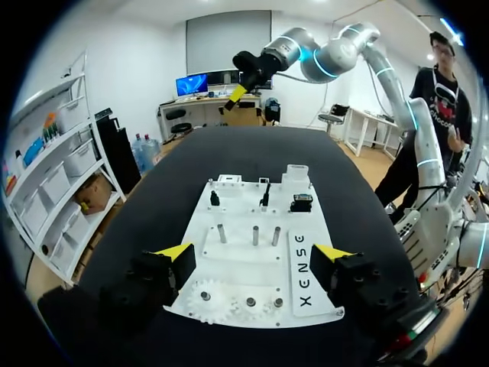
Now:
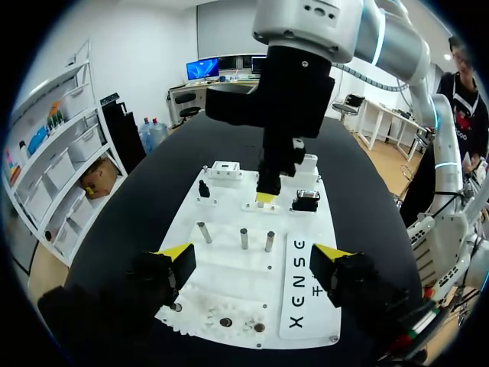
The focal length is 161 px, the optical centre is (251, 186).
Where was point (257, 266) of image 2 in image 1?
[267, 258]
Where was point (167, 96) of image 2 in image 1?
[158, 112]
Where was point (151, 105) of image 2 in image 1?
[142, 121]
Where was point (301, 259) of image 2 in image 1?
[302, 250]
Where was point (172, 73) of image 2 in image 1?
[161, 89]
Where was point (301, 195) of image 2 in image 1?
[297, 198]
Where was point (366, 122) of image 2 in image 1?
[352, 130]
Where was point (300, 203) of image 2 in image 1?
[297, 206]
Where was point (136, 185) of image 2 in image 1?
[144, 198]
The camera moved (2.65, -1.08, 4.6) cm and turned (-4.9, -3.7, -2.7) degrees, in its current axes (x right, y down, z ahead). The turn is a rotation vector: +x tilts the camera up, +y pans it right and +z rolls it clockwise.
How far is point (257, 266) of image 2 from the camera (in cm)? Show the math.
In image 1: (267, 258)
Lens distortion: too large to triangulate
Estimated depth ≈ 18.2 cm
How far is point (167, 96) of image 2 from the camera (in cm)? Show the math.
In image 1: (158, 112)
Lens distortion: too large to triangulate
Estimated depth ≈ 205.5 cm
